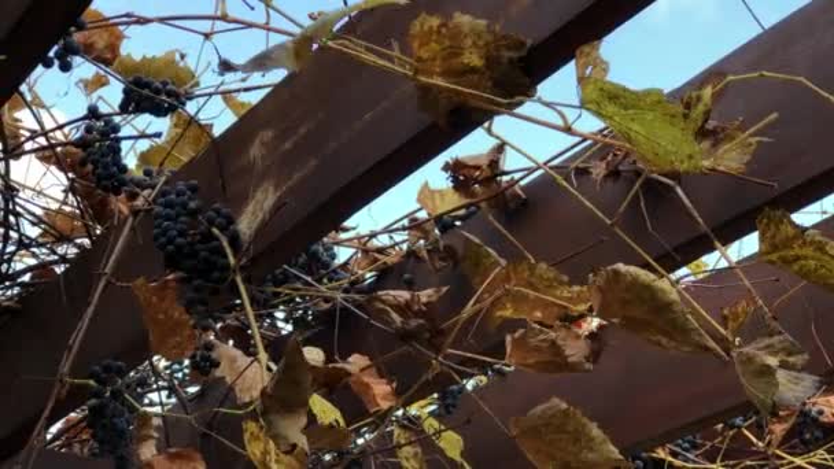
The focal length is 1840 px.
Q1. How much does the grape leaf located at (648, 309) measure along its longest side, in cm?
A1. 13.1 cm

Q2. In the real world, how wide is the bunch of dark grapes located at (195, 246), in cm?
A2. 7.6 cm

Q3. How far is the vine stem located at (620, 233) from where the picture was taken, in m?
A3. 1.706 m

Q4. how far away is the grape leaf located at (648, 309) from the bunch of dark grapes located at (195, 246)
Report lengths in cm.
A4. 47.2 cm

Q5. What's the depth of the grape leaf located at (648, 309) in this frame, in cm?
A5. 158.6 cm

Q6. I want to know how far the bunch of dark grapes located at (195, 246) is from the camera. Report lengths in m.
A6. 1.801 m

